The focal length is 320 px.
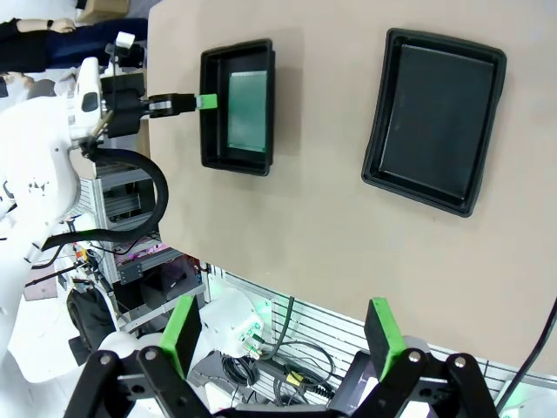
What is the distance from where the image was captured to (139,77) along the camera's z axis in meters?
0.381

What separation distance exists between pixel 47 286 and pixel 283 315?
246.4 cm

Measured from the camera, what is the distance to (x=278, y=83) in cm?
43.8

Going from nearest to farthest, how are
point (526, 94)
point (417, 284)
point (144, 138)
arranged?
point (526, 94), point (417, 284), point (144, 138)

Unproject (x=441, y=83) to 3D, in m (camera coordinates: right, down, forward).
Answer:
(0.189, -0.155, 0.302)

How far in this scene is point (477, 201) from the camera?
0.313 meters

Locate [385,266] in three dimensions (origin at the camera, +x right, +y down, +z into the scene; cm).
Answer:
(14.9, 6.7, 40.9)

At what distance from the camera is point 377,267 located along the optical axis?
1.370 ft

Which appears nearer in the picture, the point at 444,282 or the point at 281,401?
the point at 444,282

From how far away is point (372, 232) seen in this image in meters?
0.409

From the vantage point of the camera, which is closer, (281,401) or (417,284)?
(417,284)

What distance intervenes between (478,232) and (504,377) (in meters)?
0.374

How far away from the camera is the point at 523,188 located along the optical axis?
10.76 inches

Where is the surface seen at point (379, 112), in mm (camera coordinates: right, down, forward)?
(117, -121, 333)

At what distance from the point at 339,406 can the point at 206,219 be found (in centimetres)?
48.2

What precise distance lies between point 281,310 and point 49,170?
1.980 feet

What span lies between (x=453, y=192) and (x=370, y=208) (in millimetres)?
115

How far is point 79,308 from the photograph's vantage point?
4.829 ft

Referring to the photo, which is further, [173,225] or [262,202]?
[173,225]

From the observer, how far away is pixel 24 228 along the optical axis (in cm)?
33.6

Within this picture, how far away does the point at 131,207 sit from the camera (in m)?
2.089

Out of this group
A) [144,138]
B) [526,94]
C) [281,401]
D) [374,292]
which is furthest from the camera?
[144,138]

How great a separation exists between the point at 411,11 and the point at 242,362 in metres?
0.915
